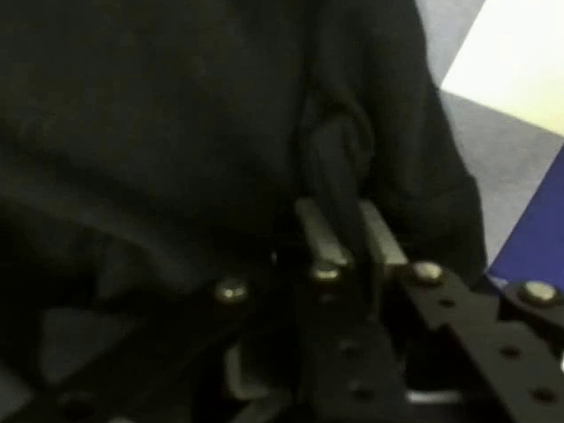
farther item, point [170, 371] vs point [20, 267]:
point [20, 267]
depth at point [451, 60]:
17cm
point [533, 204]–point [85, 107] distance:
12cm
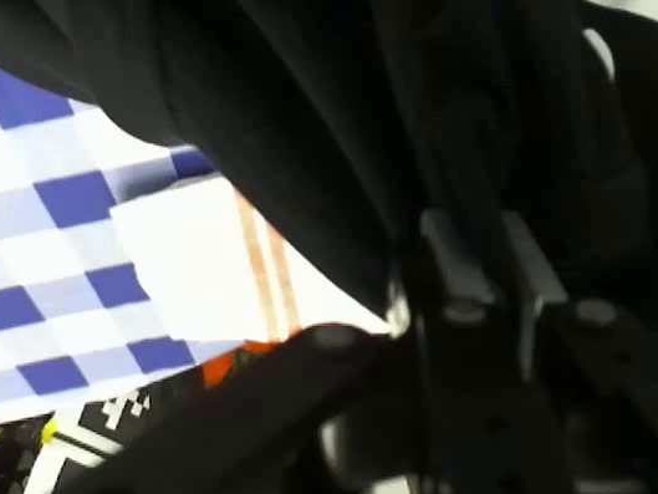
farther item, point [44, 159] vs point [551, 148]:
point [44, 159]
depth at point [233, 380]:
11cm
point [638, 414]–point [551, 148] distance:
8cm
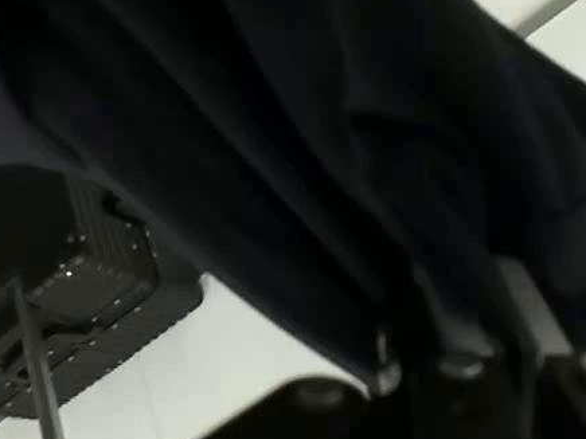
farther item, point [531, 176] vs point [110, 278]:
point [110, 278]
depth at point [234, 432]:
11cm
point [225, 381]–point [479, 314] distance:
144cm
